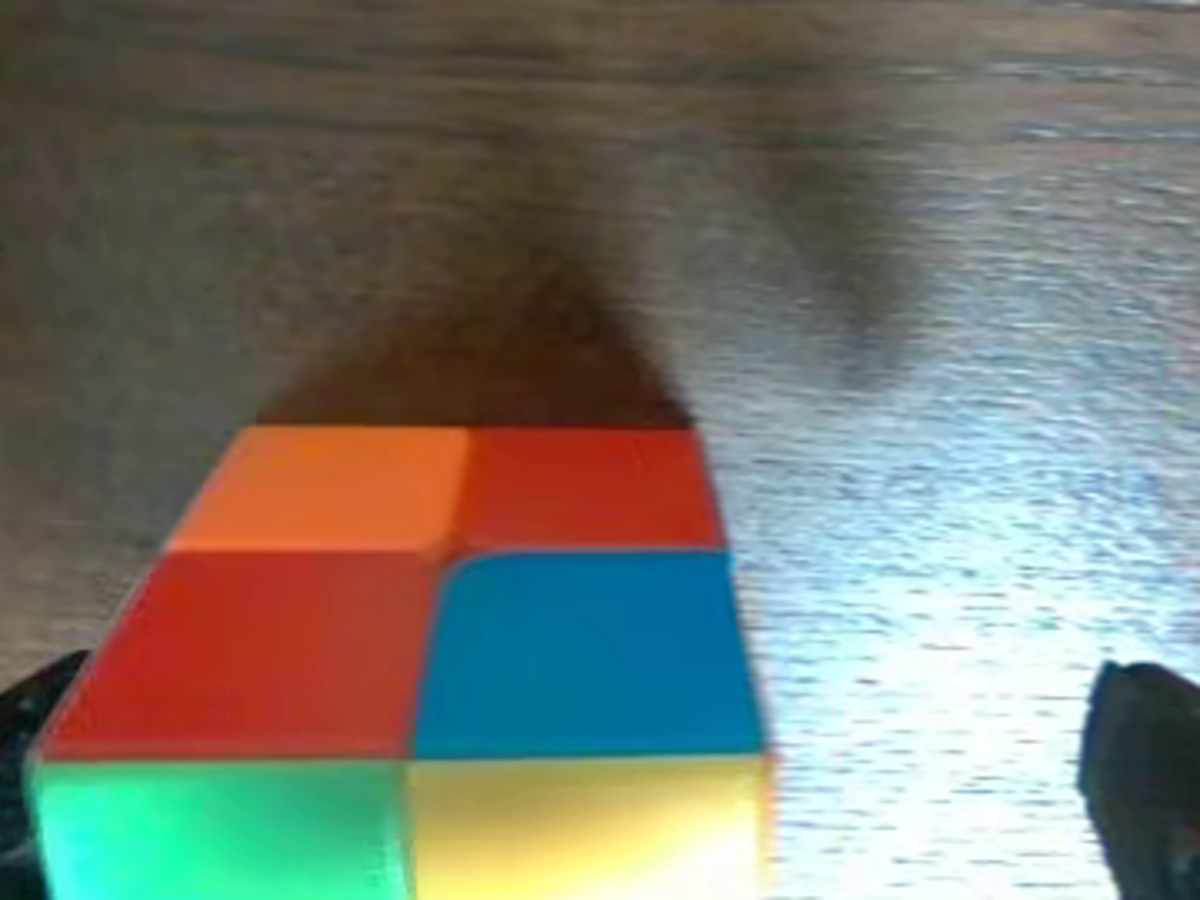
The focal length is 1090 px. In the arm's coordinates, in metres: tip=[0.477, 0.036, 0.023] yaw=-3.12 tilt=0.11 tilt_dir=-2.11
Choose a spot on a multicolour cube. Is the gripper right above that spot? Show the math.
Multicolour cube: pixel (411, 721)
Spot straight below the gripper: (618, 712)
Error right in the picture ≈ -0.015 m
Error up in the picture ≈ 0.014 m
Picture right, in the arm's axes = (cos(yaw), sin(yaw)) = (cos(-3.12), sin(-3.12)) = (-1.000, -0.022)
Picture up, in the arm's axes = (-sin(yaw), cos(yaw)) = (0.022, -1.000)
Move = error right × picture right + error up × picture up = -0.015 × (-1.000, -0.022) + 0.014 × (0.022, -1.000) = (0.015, -0.014) m
New position = tip + move = (0.477, 0.036) + (0.015, -0.014) = (0.492, 0.022) m
Distance to move = √(0.015² + (-0.014)²) = 0.021 m
Lined up (within 0.02 m)? 0.021 ≥ 0.02, so no
